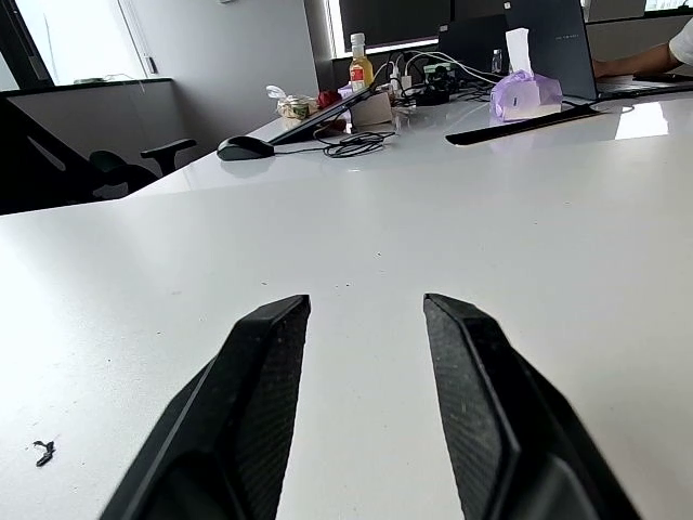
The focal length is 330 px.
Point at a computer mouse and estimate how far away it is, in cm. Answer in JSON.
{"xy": [247, 147], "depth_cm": 57.8}
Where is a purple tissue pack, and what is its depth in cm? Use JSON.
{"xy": [524, 91], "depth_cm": 53.3}
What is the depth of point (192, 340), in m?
0.181
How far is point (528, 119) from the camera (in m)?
0.534
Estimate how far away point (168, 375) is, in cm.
16.1
